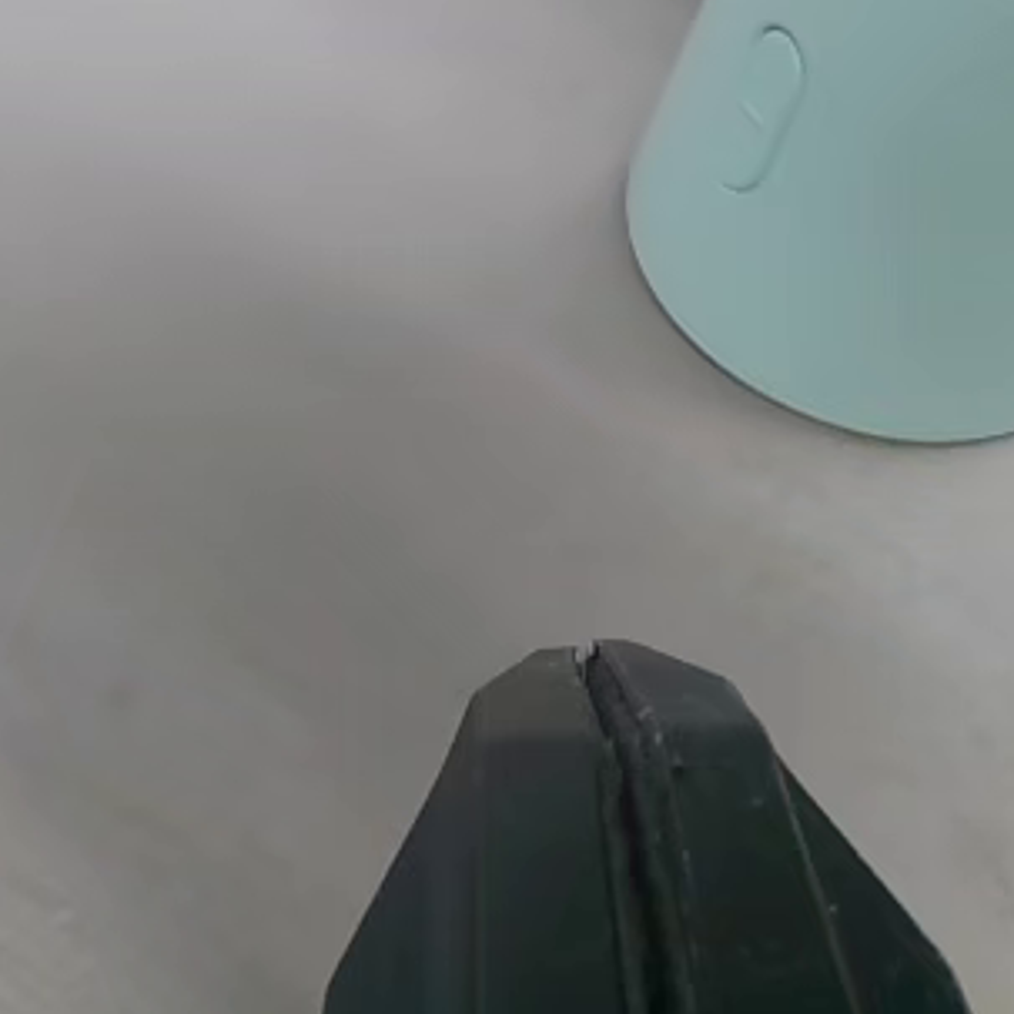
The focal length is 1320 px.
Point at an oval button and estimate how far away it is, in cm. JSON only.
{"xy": [771, 81], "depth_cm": 16.7}
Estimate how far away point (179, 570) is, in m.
0.161
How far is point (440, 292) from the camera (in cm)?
19.6
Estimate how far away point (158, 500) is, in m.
0.166
